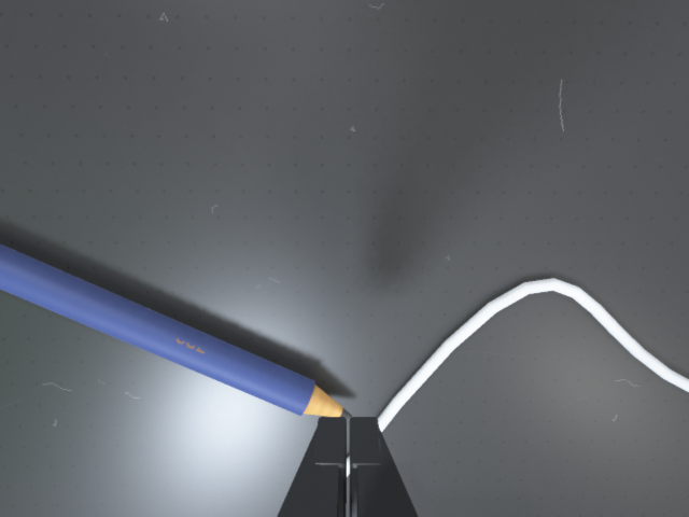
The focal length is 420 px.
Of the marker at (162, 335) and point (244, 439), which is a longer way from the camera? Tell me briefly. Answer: Measured from the camera, the farther of the marker at (162, 335) and point (244, 439) is point (244, 439).
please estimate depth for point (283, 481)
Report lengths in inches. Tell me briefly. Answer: Looking through the camera, point (283, 481) is about 6.0 in away.
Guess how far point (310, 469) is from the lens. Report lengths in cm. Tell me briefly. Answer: The range from the camera to point (310, 469) is 7.7 cm.
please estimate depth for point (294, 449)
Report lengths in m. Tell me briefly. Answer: The camera is separated from point (294, 449) by 0.151 m.
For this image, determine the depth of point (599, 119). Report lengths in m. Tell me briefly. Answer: The distance from the camera to point (599, 119) is 0.127 m.
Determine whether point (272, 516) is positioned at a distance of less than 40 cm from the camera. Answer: Yes
